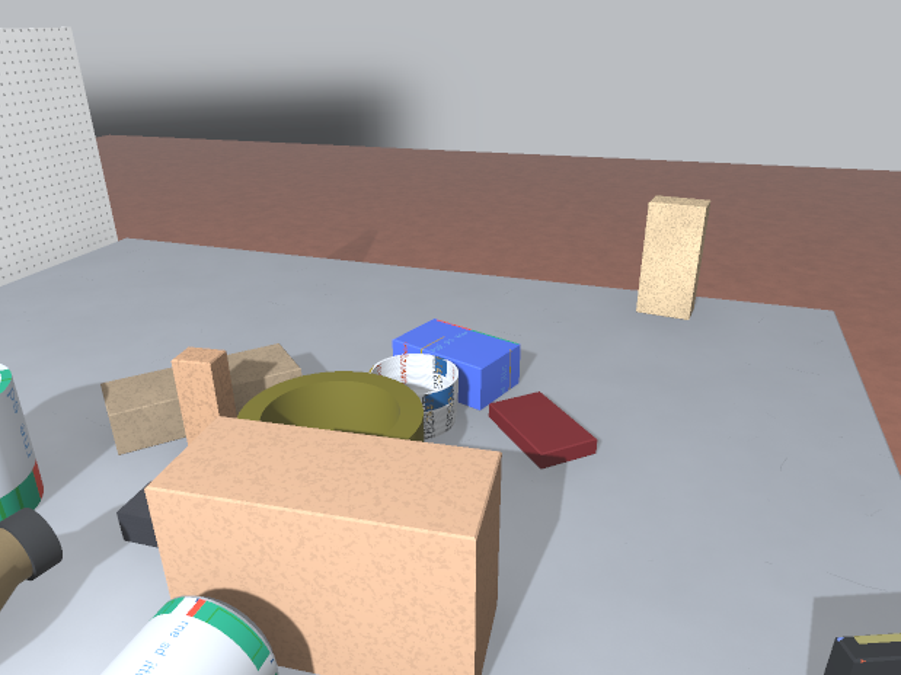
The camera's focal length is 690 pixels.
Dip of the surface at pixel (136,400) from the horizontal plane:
2 deg
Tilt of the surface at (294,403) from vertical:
0 deg
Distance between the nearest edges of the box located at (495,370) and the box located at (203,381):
4.9 inches
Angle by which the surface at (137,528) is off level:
90 deg
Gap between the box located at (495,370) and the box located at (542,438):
0.4 inches
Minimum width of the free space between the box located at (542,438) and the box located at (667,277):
7.7 inches
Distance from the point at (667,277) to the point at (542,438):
10.0 inches
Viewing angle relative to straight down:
65 deg
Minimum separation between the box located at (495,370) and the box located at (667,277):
7.0 inches
